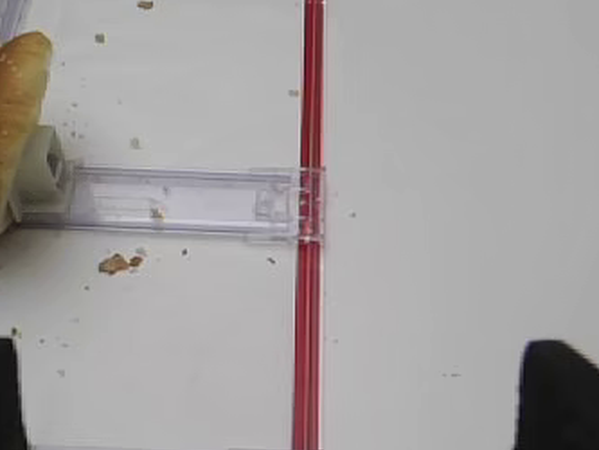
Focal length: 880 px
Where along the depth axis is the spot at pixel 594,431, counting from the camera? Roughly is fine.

I'd say 10 centimetres.

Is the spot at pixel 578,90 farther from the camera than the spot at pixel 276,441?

yes

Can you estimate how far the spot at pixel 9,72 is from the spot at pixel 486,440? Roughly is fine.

Just about 23 centimetres.

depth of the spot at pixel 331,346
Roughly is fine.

Its depth is about 37 centimetres.

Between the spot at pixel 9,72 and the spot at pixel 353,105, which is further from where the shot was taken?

The spot at pixel 353,105 is the farther one.

